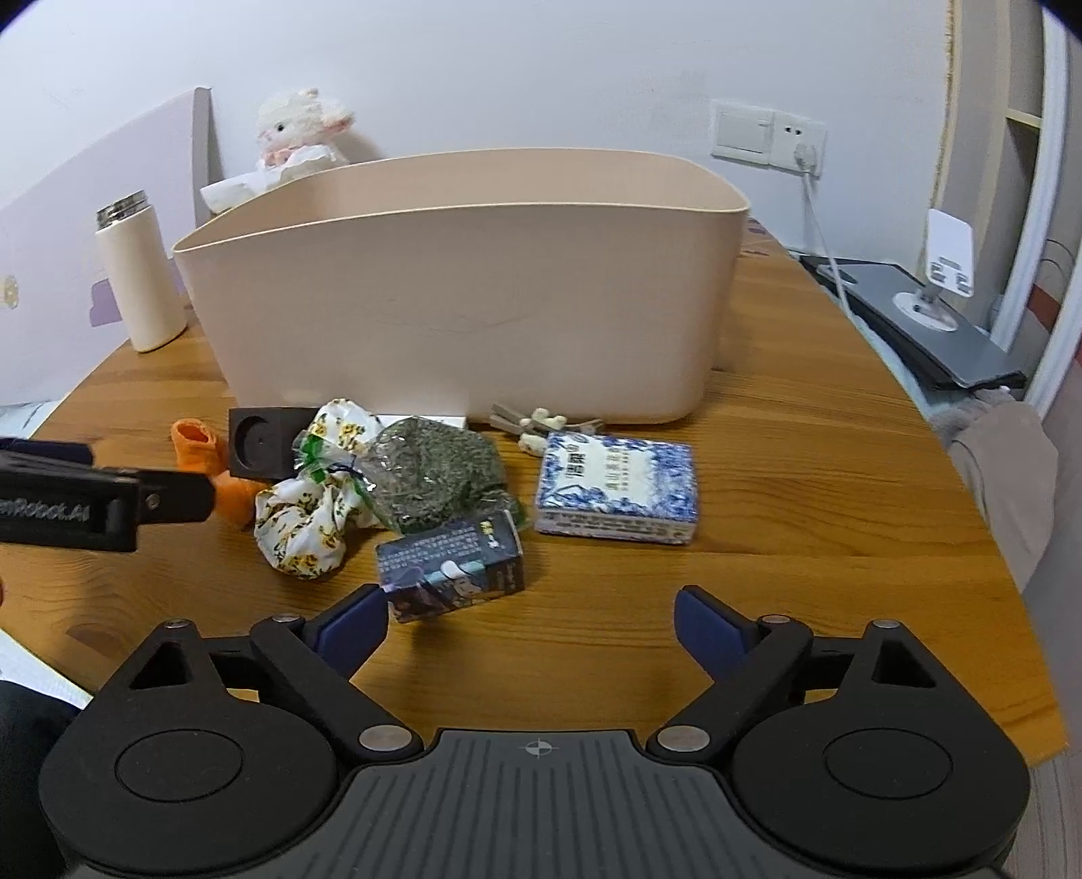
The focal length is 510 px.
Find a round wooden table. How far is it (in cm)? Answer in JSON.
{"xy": [811, 487], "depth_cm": 22.0}
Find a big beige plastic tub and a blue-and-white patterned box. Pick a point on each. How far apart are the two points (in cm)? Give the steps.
Big beige plastic tub: at (466, 297), depth ≈ 19.5 cm
Blue-and-white patterned box: at (619, 491), depth ≈ 19.2 cm
Difference across the image ≈ 9.9 cm
Depth difference = 19.5 - 19.2 = 0.3 cm
Total distance = √(difference across the image² + depth difference²) = √(9.9² + 0.3²) = 9.9 cm
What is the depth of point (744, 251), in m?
0.490
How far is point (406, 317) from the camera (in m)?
0.203
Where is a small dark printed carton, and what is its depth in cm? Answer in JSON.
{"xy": [452, 564], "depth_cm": 16.8}
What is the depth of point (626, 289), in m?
0.191
